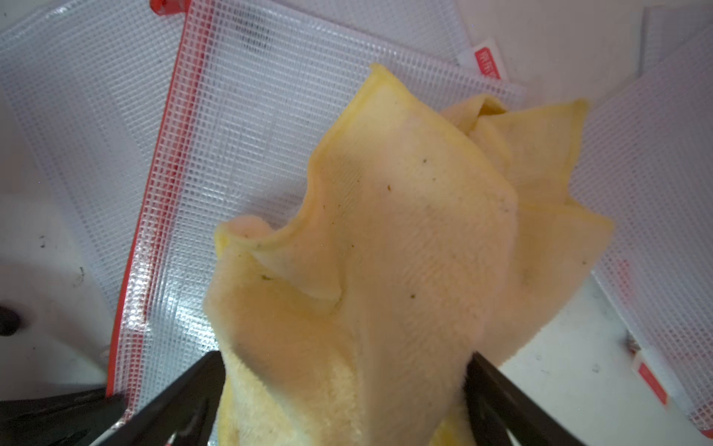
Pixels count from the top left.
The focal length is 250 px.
(1) How far is the surface at 165,410 from where the picture was taken? [centimetres]
Solution: 6.5
(2) What depth would a depth sensor at the camera report for the surface at 124,275? [centimetres]
Solution: 14.7
(3) Is the surface at 144,335 in excess of 6.5 cm from the lens? (yes/no)
Solution: yes
(4) How far is the surface at 223,35 from where the picture was taken? [centimetres]
Solution: 13.3
(5) Checking: how far is the surface at 236,120 from my camera right now? [centimetres]
Solution: 13.8
